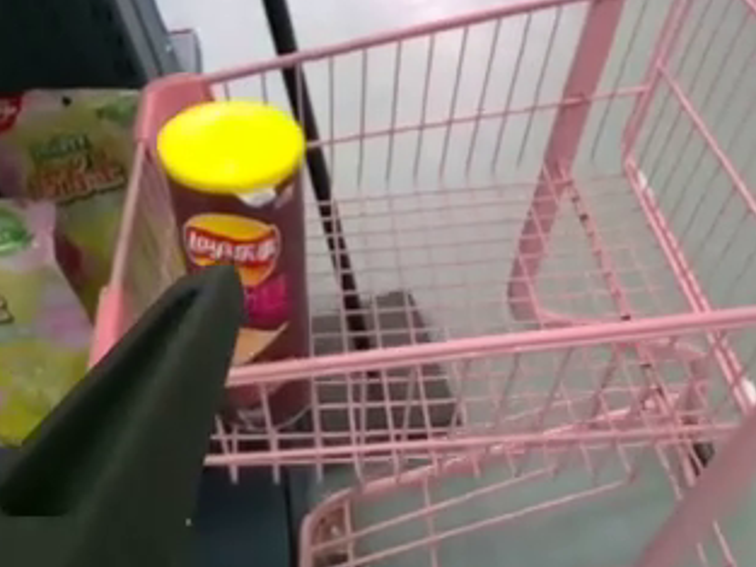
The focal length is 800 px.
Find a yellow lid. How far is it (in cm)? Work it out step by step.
Pixel: (230, 143)
Edges: (158, 148), (303, 148)
Size in the image = 303 - 158 = 145 px
Actual size ≈ 6.7 cm
Depth = focal length × actual size / size in the image = 800 × 6.7 / 145 = 37.0 cm
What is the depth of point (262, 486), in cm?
101.0
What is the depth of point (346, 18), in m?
2.04
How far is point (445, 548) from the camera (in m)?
1.06
